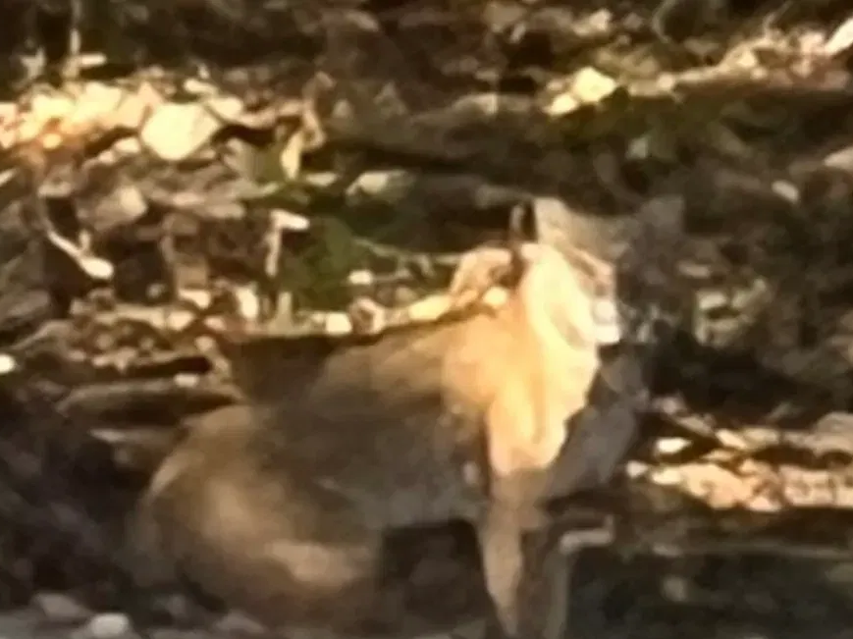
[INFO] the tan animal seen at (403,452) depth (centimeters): 321
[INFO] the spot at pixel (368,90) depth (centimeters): 313
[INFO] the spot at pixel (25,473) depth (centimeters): 322
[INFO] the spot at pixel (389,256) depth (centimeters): 315
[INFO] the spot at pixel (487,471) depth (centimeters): 321
